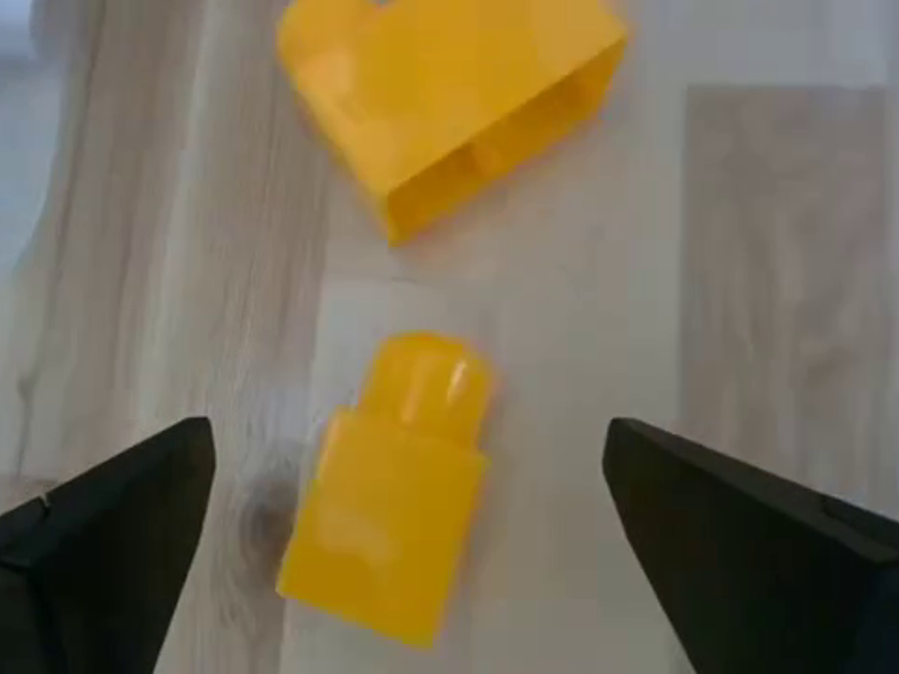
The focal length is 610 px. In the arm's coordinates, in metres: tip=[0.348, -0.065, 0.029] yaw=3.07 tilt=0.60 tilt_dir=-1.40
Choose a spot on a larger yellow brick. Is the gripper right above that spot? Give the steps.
Larger yellow brick: at (452, 94)
Going straight down, the gripper lands at: (424, 453)
Offset right in the image ≈ 0.009 m
Offset up in the image ≈ 0.073 m
Image right, in the arm's axes = (cos(yaw), sin(yaw)) = (cos(3.07), sin(3.07)) = (-0.997, 0.072)
Image up, in the arm's axes = (-sin(yaw), cos(yaw)) = (-0.072, -0.997)
Move = offset right · image right + offset up · image up = 0.009 · (-0.997, 0.072) + 0.073 · (-0.072, -0.997) = (-0.014, -0.072) m
New position = tip + move = (0.348, -0.065) + (-0.014, -0.072) = (0.334, -0.137) m
Length of the move = √((-0.014)² + (-0.072)²) = 0.073 m
Lined up (within 0.02 m)? 0.073 ≥ 0.02, so no
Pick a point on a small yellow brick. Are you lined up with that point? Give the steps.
Small yellow brick: at (388, 497)
Going straight down, the gripper lands at: (424, 453)
Offset right in the image ≈ -0.007 m
Offset up in the image ≈ -0.009 m
Image right, in the arm's axes = (cos(yaw), sin(yaw)) = (cos(3.07), sin(3.07)) = (-0.997, 0.072)
Image up, in the arm's axes = (-sin(yaw), cos(yaw)) = (-0.072, -0.997)
Move = offset right · image right + offset up · image up = -0.007 · (-0.997, 0.072) + (-0.009) · (-0.072, -0.997) = (0.008, 0.008) m
New position = tip + move = (0.348, -0.065) + (0.008, 0.008) = (0.356, -0.057) m
Length of the move = √(0.008² + 0.008²) = 0.011 m
Lined up (within 0.02 m)? 0.011 < 0.02, so yes
